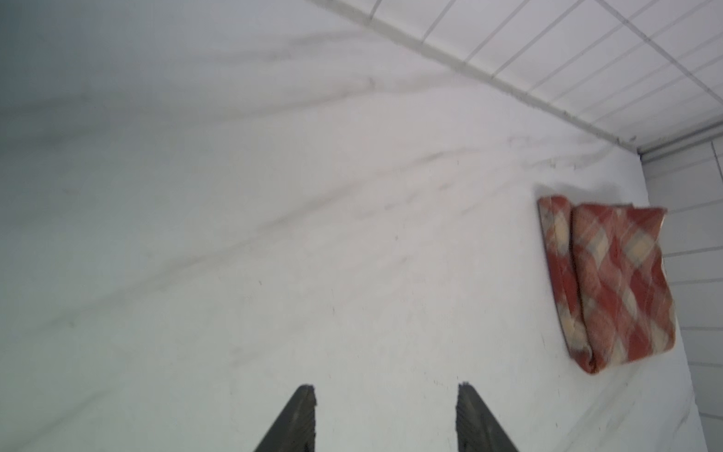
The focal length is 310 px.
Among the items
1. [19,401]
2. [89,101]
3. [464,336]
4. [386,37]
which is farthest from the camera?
[386,37]

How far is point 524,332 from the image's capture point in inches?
14.15

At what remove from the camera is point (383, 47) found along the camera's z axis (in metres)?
0.352

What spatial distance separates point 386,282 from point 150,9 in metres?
0.283

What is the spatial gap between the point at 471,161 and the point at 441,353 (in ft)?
0.702

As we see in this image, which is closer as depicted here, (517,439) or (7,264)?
(7,264)

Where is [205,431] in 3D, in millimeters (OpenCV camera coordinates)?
(-101, 125, 208)

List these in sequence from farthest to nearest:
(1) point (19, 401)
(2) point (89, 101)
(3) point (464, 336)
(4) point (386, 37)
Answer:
(4) point (386, 37) > (3) point (464, 336) > (2) point (89, 101) > (1) point (19, 401)

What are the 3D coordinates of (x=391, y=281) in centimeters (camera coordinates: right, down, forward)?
(3.0, 4.9, 29.4)

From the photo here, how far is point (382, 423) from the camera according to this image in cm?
26.2

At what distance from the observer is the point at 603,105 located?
536mm

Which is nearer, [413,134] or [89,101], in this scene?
[89,101]

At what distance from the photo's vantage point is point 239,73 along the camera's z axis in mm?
268

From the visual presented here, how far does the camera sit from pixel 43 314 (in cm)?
18.6

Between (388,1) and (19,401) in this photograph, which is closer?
(19,401)

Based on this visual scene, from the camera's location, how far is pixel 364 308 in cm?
27.6

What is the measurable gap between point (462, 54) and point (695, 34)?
0.316 meters

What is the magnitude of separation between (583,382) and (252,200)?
444mm

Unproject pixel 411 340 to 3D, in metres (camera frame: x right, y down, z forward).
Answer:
(0.047, 0.100, 0.291)

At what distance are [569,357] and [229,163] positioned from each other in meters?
0.441

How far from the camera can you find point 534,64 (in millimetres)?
453

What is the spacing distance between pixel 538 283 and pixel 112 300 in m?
0.426

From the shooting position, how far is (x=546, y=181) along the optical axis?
0.444 meters
